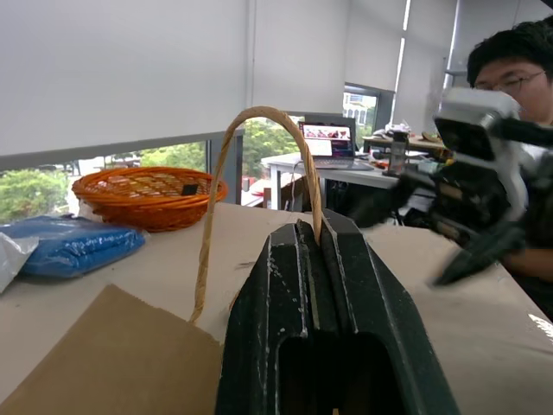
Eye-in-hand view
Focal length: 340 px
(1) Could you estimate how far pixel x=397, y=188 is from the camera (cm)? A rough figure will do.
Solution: Approximately 27 cm
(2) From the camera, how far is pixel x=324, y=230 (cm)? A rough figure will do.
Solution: Approximately 8 cm
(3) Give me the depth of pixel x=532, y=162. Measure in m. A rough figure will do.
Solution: Approximately 0.22 m
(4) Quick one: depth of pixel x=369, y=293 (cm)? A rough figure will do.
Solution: Approximately 6 cm
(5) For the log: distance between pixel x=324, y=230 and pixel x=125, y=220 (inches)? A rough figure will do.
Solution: Approximately 21 in
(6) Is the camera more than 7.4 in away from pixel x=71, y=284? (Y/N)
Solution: Y
